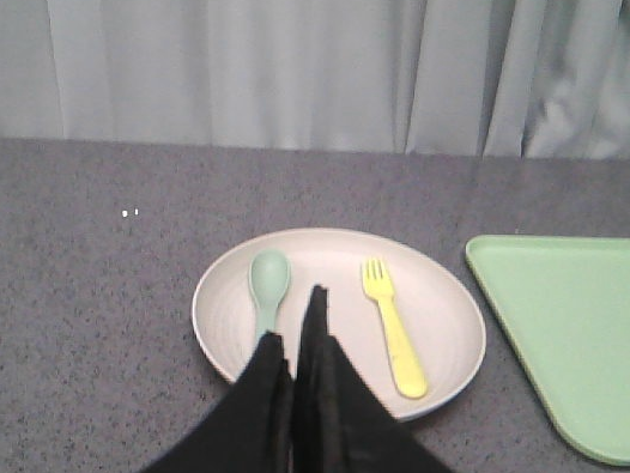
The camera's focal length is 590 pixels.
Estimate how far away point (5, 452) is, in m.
0.364
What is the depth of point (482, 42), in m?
0.712
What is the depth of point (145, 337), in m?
0.456
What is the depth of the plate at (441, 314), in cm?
44.9
